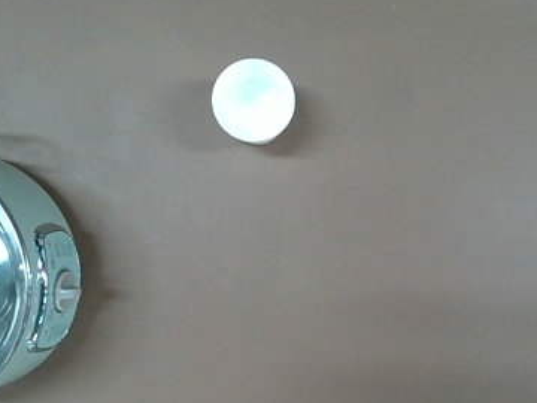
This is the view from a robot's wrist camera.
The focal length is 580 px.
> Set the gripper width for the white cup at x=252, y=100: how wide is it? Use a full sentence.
The estimated width of the white cup at x=252, y=100 is 7.6 cm.
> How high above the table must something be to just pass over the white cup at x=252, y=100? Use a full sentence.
The top of the white cup at x=252, y=100 is 8.2 cm above the table.
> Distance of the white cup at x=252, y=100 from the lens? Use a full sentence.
Seen from the camera, the white cup at x=252, y=100 lies at a depth of 54.5 cm.
